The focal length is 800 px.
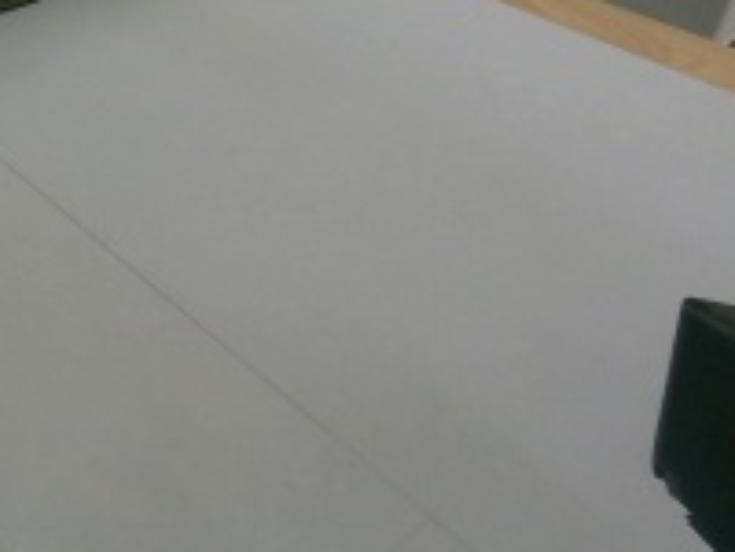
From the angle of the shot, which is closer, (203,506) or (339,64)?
(203,506)

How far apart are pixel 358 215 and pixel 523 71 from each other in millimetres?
152

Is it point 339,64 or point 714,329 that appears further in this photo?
point 339,64

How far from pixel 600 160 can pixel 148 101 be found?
205mm

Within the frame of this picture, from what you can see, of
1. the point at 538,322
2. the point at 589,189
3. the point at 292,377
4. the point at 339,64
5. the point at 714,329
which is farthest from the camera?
the point at 339,64

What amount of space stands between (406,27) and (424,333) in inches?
9.06

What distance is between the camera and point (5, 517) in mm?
204

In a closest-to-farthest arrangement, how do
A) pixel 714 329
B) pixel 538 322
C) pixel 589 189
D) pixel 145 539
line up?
pixel 714 329 → pixel 145 539 → pixel 538 322 → pixel 589 189

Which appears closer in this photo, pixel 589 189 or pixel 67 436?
pixel 67 436

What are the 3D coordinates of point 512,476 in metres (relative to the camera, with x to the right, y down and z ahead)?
(0.041, 0.058, 0.239)

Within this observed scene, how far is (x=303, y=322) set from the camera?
0.898 ft

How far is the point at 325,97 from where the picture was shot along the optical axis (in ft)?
1.259

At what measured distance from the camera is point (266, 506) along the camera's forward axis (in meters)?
0.220

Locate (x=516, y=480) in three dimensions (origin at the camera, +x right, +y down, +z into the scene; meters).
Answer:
(0.042, 0.059, 0.238)

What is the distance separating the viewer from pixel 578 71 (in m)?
0.429

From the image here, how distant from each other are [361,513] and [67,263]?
14.1 cm

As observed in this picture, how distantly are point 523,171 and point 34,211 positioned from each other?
204 millimetres

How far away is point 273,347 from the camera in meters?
0.263

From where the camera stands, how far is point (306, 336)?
0.883ft

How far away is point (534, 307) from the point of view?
29.3 centimetres

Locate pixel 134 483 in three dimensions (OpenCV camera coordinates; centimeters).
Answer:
(-6.6, 5.9, 21.8)

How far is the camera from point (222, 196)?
1.044ft

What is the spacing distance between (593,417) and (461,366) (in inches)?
1.67
